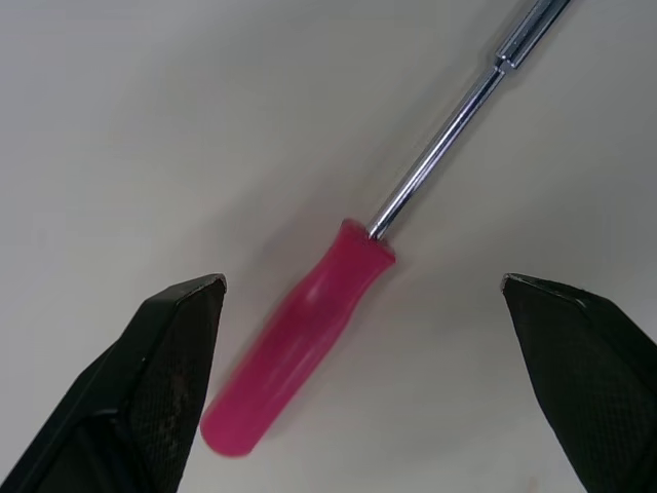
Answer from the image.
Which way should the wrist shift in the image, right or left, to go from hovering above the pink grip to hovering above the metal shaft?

right

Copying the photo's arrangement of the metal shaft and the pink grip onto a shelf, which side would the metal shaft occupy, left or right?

right

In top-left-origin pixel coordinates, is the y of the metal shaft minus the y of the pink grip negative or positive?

negative

